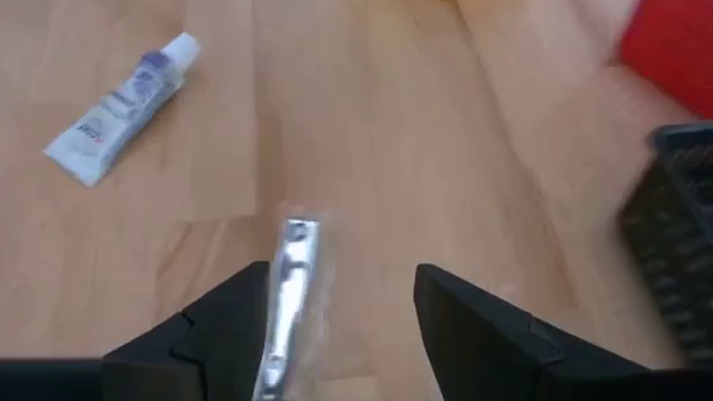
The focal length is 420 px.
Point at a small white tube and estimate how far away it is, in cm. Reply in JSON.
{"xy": [87, 147], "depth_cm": 21.9}
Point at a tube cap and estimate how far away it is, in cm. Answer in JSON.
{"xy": [180, 50], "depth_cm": 23.6}
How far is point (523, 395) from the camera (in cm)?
6.1
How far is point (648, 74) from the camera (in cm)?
23.3
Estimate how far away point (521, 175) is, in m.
0.211
